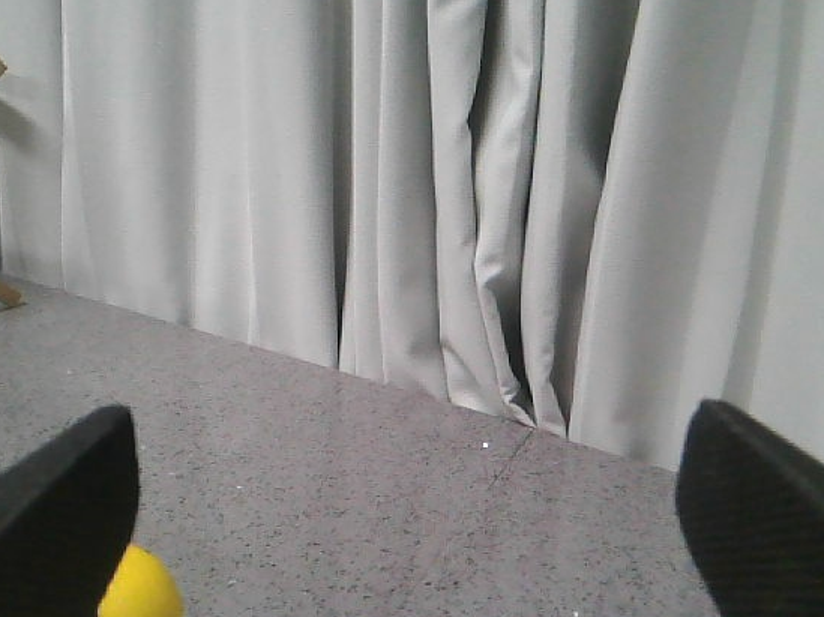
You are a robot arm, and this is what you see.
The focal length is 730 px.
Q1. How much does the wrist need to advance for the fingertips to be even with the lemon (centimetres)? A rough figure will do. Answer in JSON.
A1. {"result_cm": 15}

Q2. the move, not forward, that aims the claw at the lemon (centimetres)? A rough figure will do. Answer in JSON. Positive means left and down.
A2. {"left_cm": 12, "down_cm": 18}

